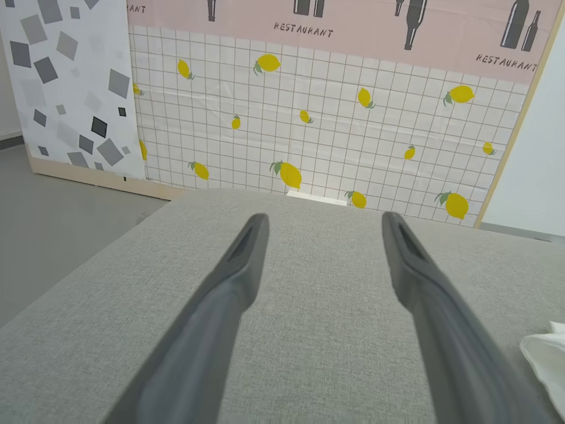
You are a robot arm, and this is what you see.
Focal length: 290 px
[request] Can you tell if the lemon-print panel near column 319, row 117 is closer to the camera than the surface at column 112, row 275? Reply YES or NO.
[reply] NO
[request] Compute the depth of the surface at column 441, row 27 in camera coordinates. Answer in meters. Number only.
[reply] 0.740
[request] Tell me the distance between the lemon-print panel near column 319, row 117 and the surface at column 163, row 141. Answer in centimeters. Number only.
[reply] 58.6
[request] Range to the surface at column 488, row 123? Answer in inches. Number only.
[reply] 32.0
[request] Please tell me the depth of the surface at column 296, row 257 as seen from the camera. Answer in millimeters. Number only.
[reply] 369
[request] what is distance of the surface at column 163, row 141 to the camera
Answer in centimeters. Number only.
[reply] 110.5
